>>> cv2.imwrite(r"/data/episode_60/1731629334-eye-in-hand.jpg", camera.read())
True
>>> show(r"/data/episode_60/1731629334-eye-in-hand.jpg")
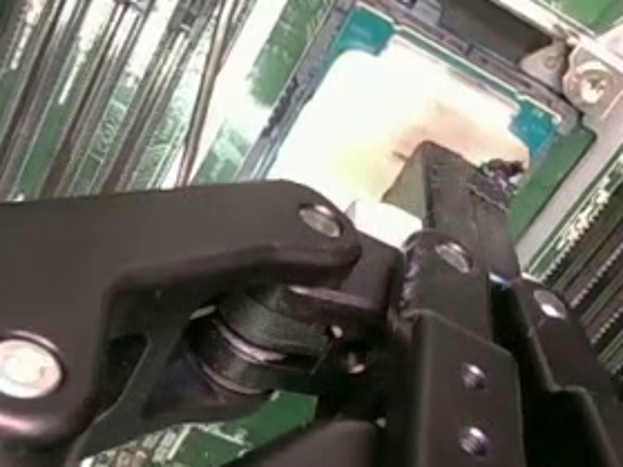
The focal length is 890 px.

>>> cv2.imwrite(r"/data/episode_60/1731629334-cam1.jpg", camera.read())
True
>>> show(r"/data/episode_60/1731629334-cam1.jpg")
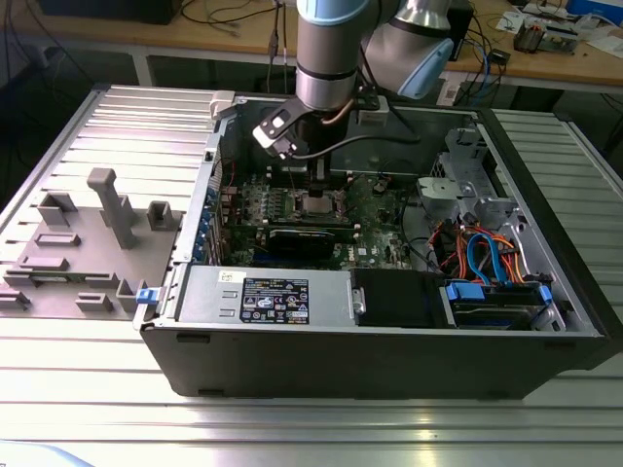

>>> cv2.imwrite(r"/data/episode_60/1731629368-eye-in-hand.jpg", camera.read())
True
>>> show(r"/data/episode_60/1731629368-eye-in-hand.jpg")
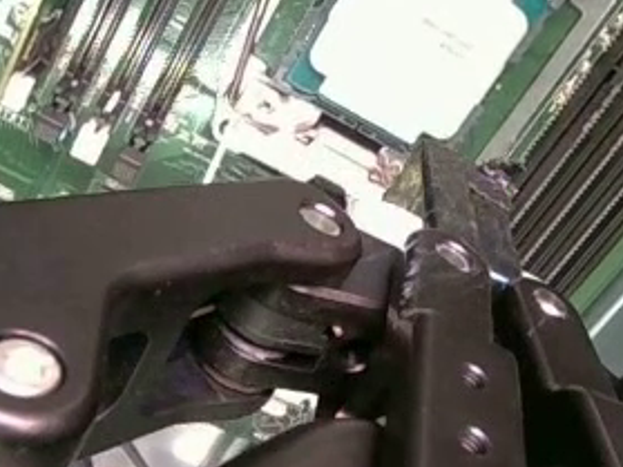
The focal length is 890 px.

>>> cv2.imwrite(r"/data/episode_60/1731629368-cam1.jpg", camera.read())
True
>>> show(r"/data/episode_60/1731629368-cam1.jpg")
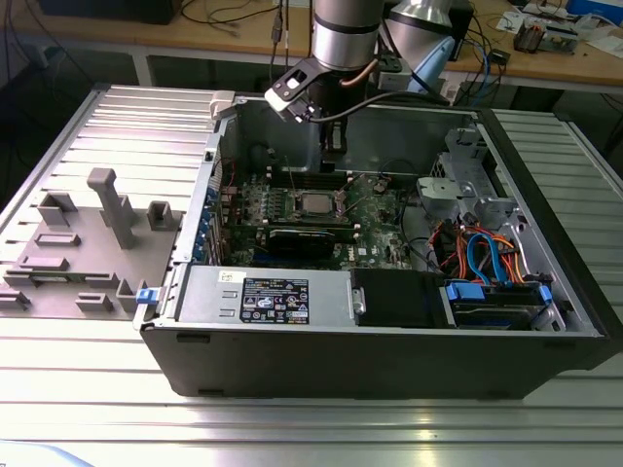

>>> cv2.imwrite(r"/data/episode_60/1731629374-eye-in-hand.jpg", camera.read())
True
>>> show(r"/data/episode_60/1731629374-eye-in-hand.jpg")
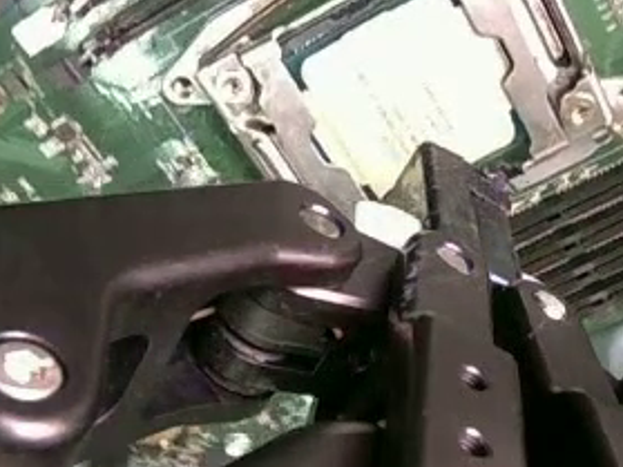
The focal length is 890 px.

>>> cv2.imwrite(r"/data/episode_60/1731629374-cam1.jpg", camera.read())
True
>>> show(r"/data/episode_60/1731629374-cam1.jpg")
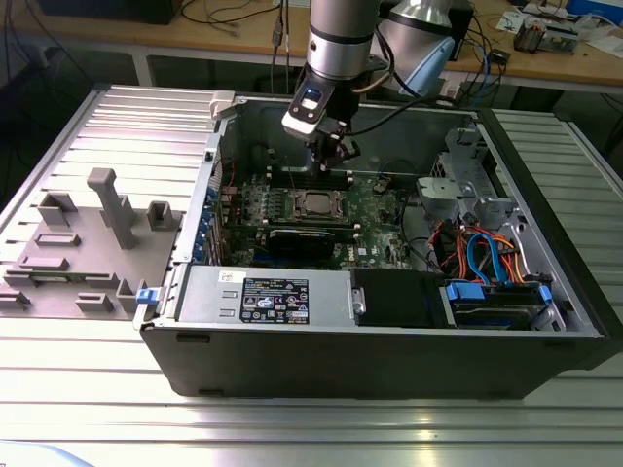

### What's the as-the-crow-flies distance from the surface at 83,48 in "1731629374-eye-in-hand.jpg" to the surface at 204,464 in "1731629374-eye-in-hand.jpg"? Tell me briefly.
Approximately 13.7 cm.

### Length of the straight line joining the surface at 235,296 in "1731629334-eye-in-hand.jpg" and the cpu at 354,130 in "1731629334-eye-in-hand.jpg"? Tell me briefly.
About 6.9 cm, straight-line.

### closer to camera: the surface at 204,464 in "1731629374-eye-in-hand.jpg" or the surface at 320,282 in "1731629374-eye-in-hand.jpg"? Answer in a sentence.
The surface at 320,282 in "1731629374-eye-in-hand.jpg" is the nearer one.

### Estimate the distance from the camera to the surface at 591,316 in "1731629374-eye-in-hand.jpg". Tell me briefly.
Around 24.3 cm.

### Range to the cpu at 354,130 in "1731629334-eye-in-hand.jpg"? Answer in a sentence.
I'd estimate 16.6 cm.

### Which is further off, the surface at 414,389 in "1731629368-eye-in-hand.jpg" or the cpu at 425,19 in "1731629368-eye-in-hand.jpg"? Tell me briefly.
Probably the cpu at 425,19 in "1731629368-eye-in-hand.jpg".

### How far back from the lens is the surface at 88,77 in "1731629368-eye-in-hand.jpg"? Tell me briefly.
Close to 22.5 cm.

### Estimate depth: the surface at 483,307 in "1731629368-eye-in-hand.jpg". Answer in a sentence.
It's roughly 10.9 cm from the lens.

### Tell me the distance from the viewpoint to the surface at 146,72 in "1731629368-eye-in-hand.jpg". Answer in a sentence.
The camera is 22.7 cm from the surface at 146,72 in "1731629368-eye-in-hand.jpg".

